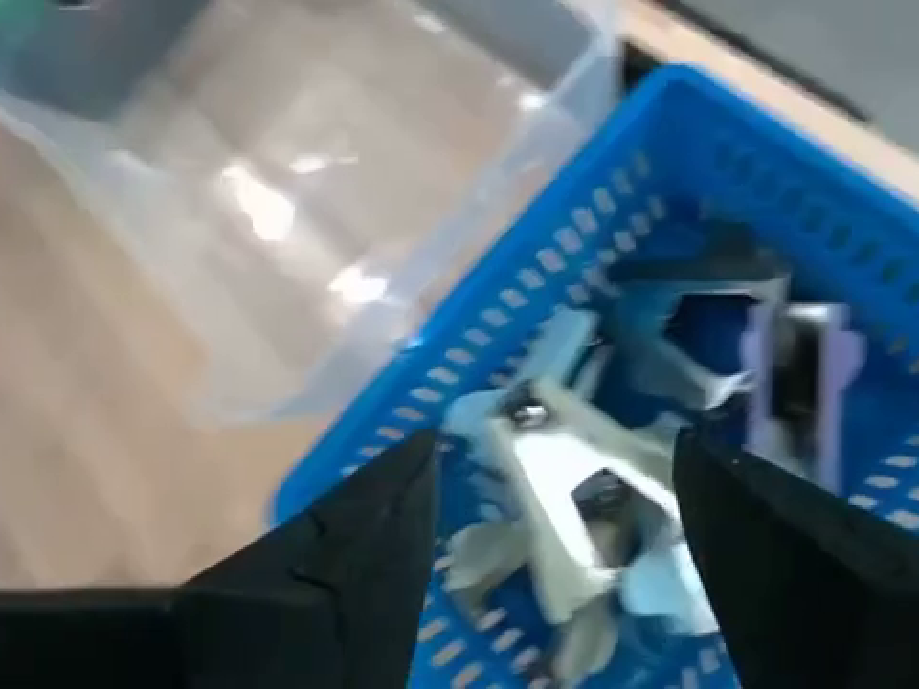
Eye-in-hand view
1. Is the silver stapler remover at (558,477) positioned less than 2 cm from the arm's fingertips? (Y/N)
N
